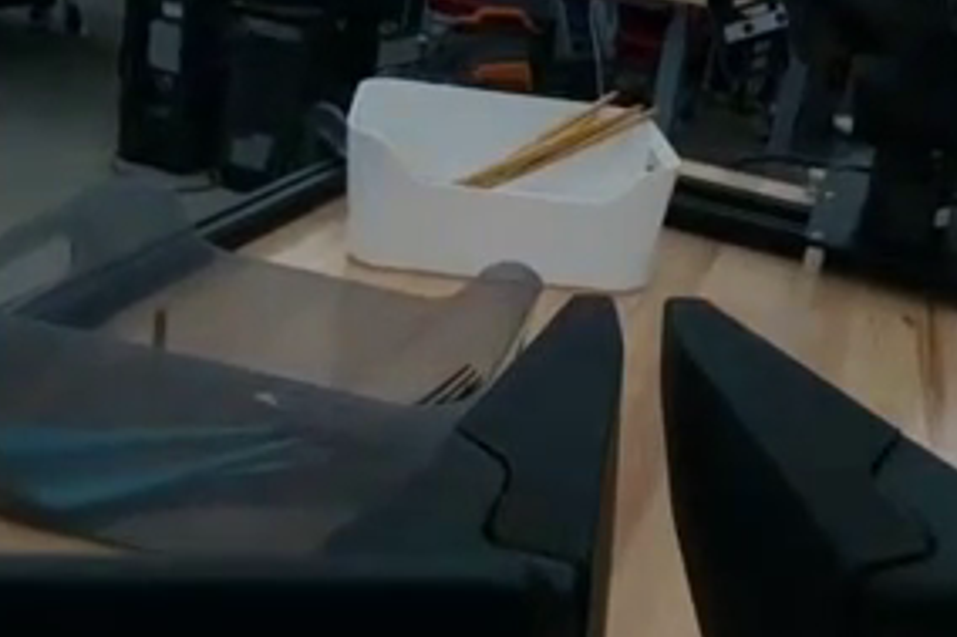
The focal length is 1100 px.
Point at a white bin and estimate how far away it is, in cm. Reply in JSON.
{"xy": [571, 220], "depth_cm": 62.4}
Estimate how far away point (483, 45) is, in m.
2.97
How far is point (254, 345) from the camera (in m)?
0.48
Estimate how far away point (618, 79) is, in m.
3.51
